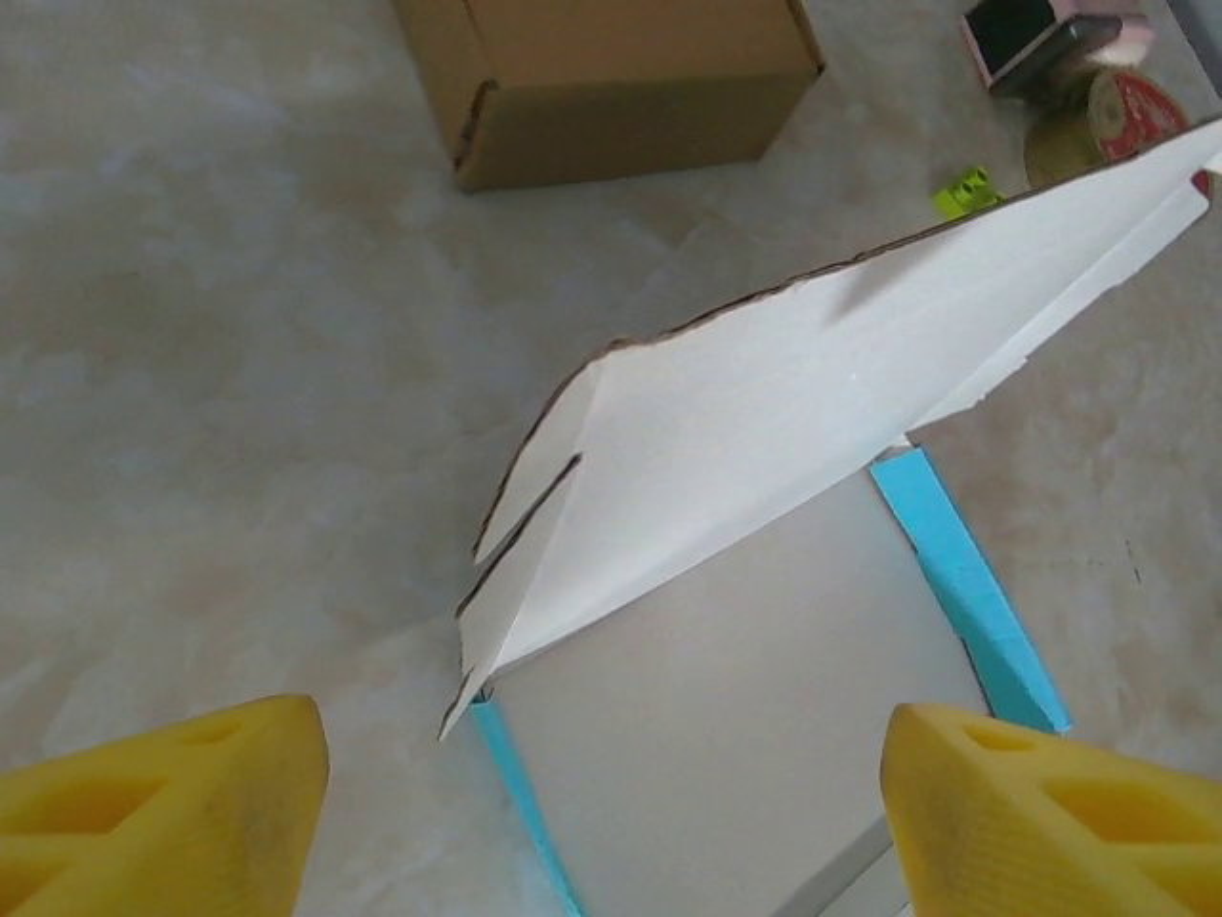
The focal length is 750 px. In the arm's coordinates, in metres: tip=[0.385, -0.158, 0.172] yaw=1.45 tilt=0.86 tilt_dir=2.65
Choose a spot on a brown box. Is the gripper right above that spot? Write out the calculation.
Brown box: pixel (611, 77)
Spot straight below the gripper: (406, 727)
Error right in the picture ~ 0.043 m
Error up in the picture ~ 0.216 m
Picture right, in the arm's axes = (cos(yaw), sin(yaw)) = (cos(1.45), sin(1.45)) = (0.121, 0.993)
Picture up, in the arm's axes = (-sin(yaw), cos(yaw)) = (-0.993, 0.121)
Move = error right * picture right + error up * picture up = 0.043 * (0.121, 0.993) + 0.216 * (-0.993, 0.121) = (-0.209, 0.069) m
New position = tip + move = (0.385, -0.158) + (-0.209, 0.069) = (0.176, -0.089) m
Length of the move = sqrt((-0.209)**2 + 0.069**2) = 0.220 m
Lined up (within 0.02 m)? 0.220 >= 0.02, so no
